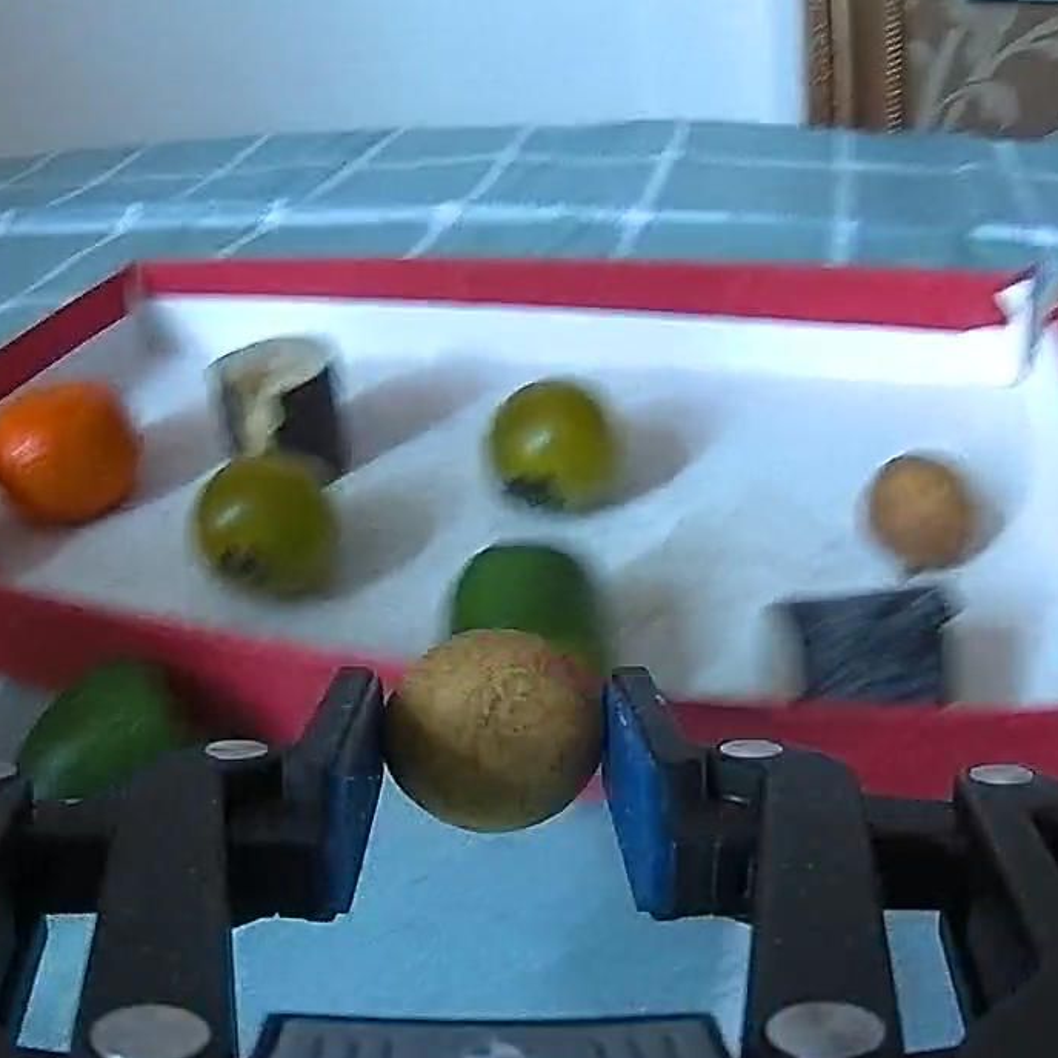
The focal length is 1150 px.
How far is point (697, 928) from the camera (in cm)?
17.6
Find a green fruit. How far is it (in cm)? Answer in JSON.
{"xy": [266, 525], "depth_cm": 25.1}
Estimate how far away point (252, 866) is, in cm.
8.9
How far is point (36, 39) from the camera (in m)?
0.894
